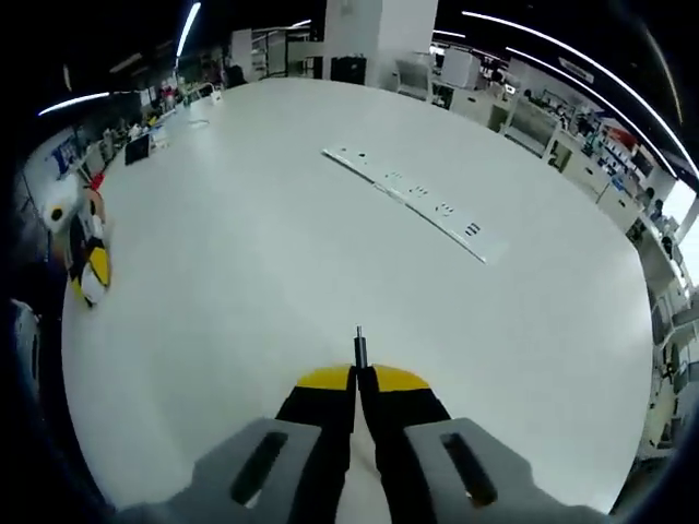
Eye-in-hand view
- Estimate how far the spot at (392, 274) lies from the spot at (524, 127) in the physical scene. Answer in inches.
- Around 80.0 in.
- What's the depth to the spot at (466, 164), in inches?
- Looks like 14.4 in.
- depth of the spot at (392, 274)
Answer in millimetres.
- Estimated at 207 mm.
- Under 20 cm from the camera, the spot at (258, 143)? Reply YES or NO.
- NO.
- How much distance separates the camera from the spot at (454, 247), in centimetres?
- I'd say 23.5 cm.
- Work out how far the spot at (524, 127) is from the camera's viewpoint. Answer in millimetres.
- The depth is 1268 mm.
